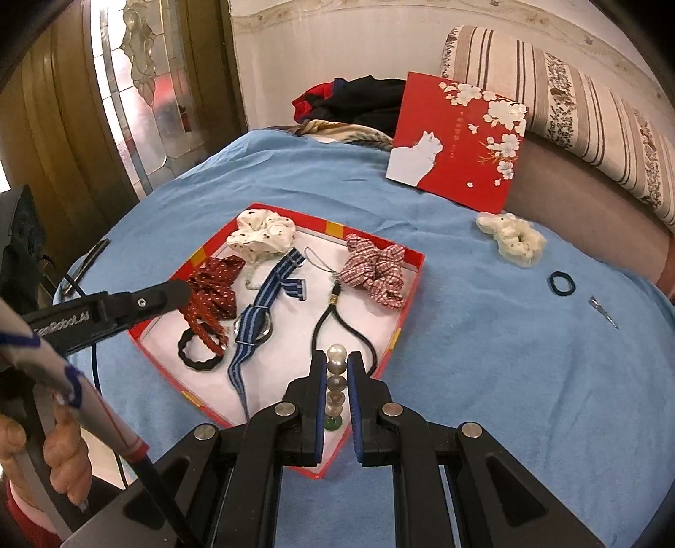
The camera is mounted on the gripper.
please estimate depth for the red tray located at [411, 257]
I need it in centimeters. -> 30.5 centimeters
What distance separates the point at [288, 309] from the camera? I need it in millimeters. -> 278 millimeters
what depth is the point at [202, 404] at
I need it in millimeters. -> 195 millimeters
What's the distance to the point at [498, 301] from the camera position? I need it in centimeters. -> 28.1 centimeters
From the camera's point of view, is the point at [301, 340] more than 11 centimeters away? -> yep
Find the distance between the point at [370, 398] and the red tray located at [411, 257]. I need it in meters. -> 0.249 meters
